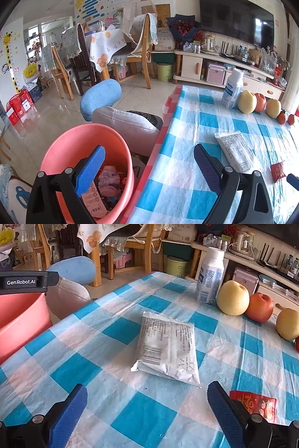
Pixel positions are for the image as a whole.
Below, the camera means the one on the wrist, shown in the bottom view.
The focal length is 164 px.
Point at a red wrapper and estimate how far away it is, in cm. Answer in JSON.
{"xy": [256, 403], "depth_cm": 15.8}
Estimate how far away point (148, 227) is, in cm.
107.7
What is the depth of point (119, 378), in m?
0.206
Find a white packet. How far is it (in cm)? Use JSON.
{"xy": [168, 347], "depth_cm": 22.7}
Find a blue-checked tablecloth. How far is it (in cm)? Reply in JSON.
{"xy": [144, 419], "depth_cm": 16.7}
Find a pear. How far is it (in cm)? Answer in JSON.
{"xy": [233, 298], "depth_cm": 30.7}
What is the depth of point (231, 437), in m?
0.068
